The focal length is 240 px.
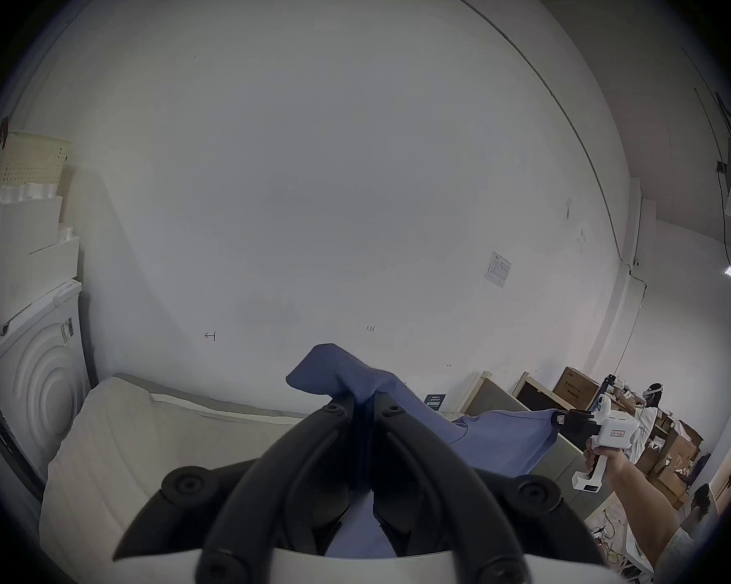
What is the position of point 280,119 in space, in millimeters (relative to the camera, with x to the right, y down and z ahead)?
(-301, -609, 651)

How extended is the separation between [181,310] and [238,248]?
0.331 meters

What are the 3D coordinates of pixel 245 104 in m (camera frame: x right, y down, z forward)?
(-0.424, -0.663, 0.585)

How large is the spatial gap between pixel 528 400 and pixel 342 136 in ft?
8.110

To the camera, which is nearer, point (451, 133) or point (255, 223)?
point (255, 223)

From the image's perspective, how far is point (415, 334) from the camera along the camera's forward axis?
1.129 metres

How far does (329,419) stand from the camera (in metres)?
0.082

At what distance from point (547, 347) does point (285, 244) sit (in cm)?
249.8

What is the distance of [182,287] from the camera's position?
69.2 centimetres

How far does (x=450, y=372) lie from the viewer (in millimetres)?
1329

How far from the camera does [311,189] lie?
2.531ft

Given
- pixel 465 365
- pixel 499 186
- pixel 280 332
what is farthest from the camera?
pixel 465 365

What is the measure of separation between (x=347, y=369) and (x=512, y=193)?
4.798ft

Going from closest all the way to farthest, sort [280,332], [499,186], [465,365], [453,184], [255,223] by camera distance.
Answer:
[255,223]
[280,332]
[453,184]
[499,186]
[465,365]

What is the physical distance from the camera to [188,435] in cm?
54.0

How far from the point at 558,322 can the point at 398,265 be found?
6.646ft

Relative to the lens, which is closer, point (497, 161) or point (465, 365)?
point (497, 161)

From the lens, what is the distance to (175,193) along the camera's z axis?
1.949 feet

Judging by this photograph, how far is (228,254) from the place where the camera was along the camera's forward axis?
73.1 centimetres

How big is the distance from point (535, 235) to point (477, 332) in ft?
2.603

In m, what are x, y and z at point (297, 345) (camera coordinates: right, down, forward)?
(-0.278, 0.220, 0.923)

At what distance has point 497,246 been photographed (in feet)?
3.876
